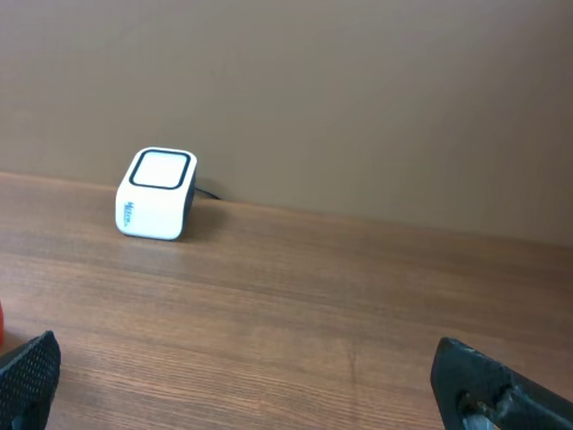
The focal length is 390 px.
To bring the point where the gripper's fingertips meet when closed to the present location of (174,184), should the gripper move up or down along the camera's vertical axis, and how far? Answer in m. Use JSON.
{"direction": "up", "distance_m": 0.075}

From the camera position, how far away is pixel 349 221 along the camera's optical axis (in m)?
0.629

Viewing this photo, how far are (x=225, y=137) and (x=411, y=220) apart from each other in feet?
1.065

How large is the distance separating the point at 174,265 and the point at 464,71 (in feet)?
1.520

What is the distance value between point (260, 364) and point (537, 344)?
0.289m

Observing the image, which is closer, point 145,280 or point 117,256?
point 145,280

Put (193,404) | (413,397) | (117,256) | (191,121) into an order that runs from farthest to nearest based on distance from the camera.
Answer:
(191,121) > (117,256) > (413,397) > (193,404)

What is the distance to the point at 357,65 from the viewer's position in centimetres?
54.8

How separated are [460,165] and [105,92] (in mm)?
548

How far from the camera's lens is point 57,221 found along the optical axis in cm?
50.0

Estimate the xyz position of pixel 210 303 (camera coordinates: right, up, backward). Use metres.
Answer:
(-0.079, -0.092, -0.394)

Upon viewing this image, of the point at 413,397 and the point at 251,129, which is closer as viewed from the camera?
the point at 413,397

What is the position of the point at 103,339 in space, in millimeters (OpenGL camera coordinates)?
(-162, -110, -327)

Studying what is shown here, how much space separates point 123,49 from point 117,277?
342 mm

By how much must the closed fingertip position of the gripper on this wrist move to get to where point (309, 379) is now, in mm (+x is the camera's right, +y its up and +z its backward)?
(29, -103, -234)

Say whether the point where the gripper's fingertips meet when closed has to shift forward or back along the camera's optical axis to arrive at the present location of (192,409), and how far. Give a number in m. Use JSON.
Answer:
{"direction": "forward", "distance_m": 0.188}

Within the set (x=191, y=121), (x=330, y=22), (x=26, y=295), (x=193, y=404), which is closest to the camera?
(x=193, y=404)

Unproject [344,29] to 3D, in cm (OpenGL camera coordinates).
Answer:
(7.7, 25.0, -52.9)

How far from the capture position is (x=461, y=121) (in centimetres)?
57.7

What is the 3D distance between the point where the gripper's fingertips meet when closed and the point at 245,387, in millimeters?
239

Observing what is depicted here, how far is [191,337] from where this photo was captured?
0.348 m

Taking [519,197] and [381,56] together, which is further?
[519,197]

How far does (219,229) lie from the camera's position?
1.784 ft

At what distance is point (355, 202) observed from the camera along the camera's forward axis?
2.084 feet

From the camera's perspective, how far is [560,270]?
577mm

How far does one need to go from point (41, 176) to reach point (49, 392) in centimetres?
66.3

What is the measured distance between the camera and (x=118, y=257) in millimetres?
445
